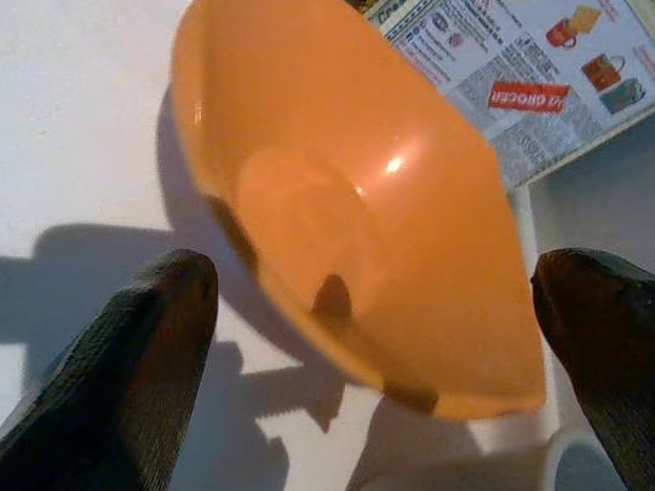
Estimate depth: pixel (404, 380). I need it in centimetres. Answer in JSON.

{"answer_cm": 14.7}

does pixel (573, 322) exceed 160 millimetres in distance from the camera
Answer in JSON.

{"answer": false}

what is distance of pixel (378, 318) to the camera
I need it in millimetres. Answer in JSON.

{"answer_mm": 210}

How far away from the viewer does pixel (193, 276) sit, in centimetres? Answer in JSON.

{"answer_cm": 8.8}

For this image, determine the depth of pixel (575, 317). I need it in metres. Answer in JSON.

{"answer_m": 0.087}

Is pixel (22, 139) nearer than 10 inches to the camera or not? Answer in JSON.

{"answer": true}

